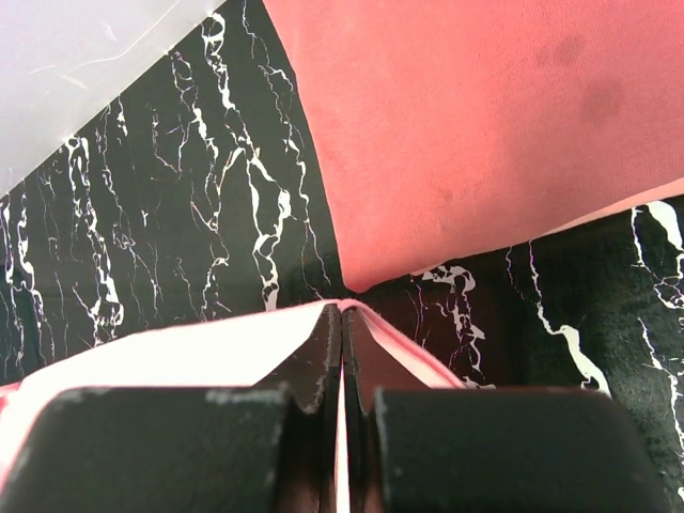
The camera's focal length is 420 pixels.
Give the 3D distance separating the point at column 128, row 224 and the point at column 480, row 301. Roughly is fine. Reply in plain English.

I'd say 33 centimeters.

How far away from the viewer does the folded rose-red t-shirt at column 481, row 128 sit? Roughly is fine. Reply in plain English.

That's 15 centimeters.

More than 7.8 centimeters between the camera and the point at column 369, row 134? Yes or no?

yes

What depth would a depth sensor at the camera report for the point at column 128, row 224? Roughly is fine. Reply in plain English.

Close to 39 centimeters.

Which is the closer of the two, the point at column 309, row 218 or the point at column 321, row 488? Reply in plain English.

The point at column 321, row 488.

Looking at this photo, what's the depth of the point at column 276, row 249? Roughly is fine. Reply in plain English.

Its depth is about 31 centimeters.

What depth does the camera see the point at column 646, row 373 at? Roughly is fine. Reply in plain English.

The point at column 646, row 373 sits about 20 centimeters away.

